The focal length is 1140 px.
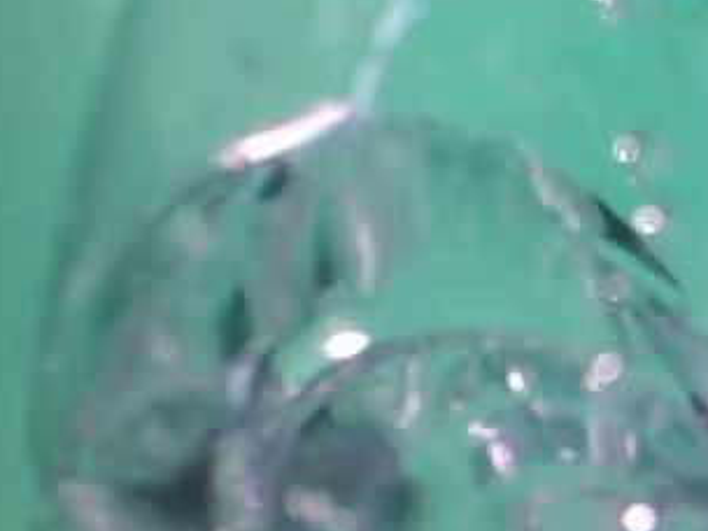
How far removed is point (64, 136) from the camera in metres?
0.256

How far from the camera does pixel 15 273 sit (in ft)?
0.784

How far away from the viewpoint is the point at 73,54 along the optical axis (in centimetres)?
26.5

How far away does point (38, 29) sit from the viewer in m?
0.263

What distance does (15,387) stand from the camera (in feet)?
0.756

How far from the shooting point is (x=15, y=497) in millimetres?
223

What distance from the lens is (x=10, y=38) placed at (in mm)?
259
